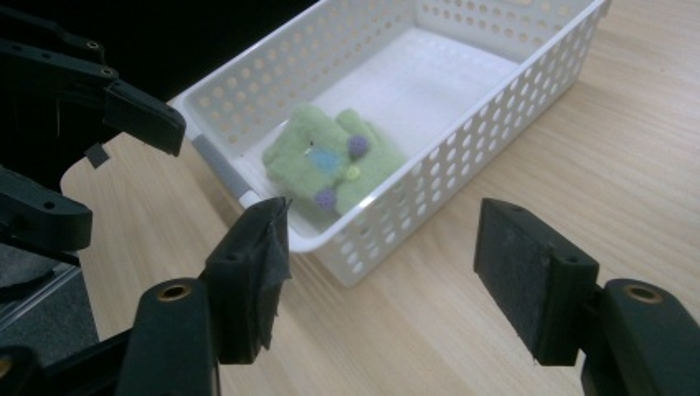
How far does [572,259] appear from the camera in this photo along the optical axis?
6.9 centimetres

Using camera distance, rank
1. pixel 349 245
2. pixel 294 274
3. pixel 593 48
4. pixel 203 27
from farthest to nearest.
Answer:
pixel 203 27 → pixel 593 48 → pixel 294 274 → pixel 349 245

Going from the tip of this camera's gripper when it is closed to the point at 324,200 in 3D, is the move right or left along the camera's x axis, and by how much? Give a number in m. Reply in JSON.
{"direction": "left", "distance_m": 0.027}

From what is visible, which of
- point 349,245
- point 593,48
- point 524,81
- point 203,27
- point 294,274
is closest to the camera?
point 349,245

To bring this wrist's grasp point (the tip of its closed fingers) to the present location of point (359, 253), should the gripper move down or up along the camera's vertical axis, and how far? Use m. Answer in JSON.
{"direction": "down", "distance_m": 0.028}

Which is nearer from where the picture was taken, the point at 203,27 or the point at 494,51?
the point at 494,51

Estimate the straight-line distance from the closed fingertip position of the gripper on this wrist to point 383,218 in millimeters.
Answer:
105

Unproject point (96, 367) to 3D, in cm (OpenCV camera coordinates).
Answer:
(-4.3, 2.9, 6.0)

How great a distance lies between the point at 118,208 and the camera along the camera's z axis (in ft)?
1.222

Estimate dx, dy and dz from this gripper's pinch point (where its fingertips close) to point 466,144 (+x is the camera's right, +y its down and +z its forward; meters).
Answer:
(0.067, -0.041, 0.118)

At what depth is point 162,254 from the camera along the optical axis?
12.55 inches

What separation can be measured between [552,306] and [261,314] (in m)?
0.059

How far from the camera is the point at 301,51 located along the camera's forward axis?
1.164 feet

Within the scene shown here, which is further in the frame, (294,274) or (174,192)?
(174,192)

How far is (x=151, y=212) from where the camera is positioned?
35.4 centimetres

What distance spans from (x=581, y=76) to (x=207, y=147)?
310mm

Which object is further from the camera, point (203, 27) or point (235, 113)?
point (203, 27)

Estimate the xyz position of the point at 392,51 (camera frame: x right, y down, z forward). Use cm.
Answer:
(4.8, -16.2, 39.8)

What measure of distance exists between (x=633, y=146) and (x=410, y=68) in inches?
8.18

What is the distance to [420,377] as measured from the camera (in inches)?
8.23

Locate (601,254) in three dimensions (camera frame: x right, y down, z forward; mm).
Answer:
(156, 35, 220)

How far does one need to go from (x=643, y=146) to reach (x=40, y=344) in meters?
1.463

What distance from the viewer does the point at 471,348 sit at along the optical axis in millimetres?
210

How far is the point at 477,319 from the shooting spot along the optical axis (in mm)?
218

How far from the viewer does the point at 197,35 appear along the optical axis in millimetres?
717

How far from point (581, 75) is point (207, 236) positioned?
352mm

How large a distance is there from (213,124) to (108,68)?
148 millimetres
